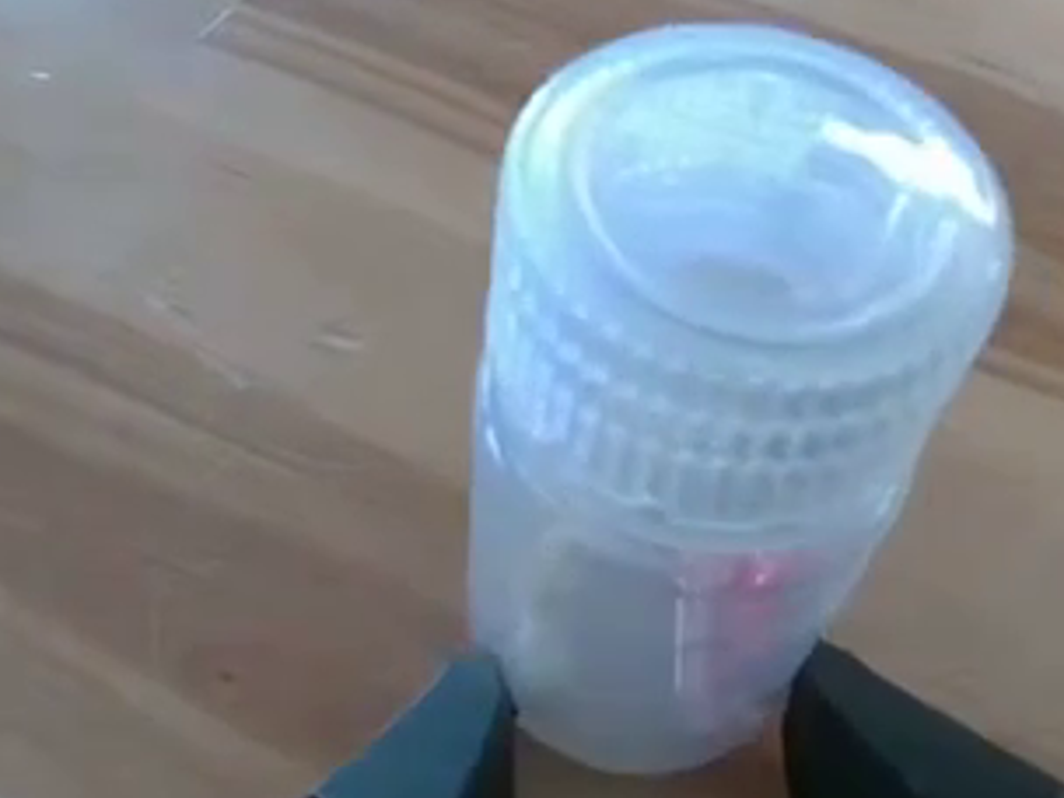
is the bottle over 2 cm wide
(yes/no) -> Yes
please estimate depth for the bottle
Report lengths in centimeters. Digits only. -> 7.1
